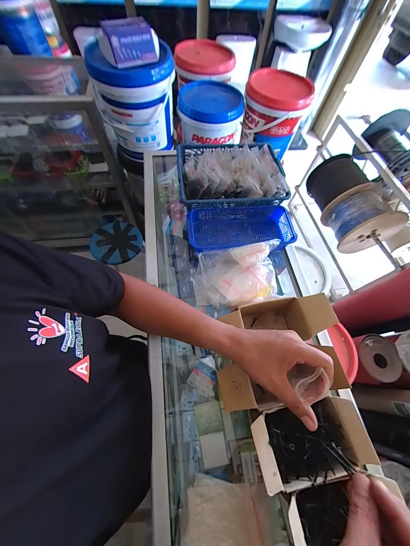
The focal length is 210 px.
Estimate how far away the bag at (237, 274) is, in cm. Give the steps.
Endpoints: (196, 284), (276, 284)
True span ≈ 18.6 cm
Span in the image = 276 - 196 = 80 px
Depth = focal length × true span / span in the image = 210 × 18.6 / 80 = 48.8 cm
